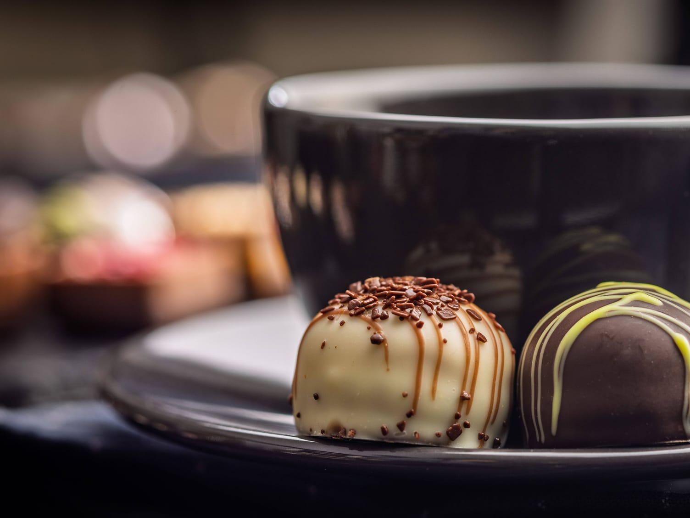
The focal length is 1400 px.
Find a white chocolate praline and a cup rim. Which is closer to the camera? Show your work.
White chocolate praline: pixel (405, 379), depth: about 17.3 cm
Cup rim: pixel (532, 76), depth: about 26.9 cm
Comparison: 17.3 < 26.9
Answer: white chocolate praline
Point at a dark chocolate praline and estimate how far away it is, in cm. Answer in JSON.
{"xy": [625, 372], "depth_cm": 17.1}
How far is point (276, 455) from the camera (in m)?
0.168
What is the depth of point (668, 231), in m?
0.193
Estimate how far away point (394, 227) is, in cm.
20.1
